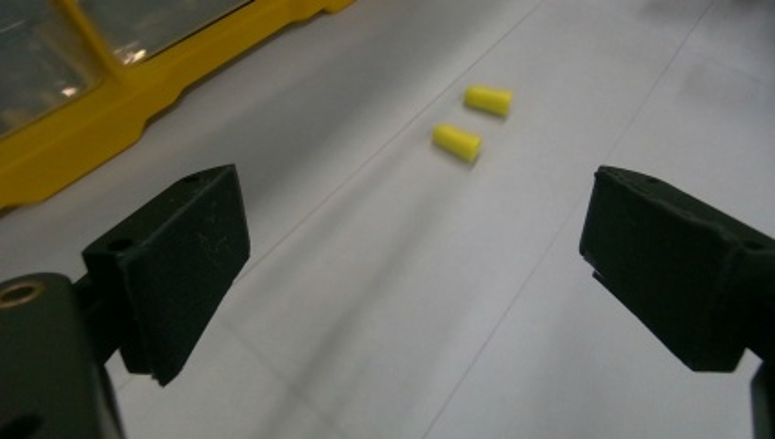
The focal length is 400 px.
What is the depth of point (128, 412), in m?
0.134
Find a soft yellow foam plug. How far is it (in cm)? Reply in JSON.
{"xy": [461, 141], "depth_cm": 19.4}
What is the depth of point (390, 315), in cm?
15.8
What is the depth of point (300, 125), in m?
0.205
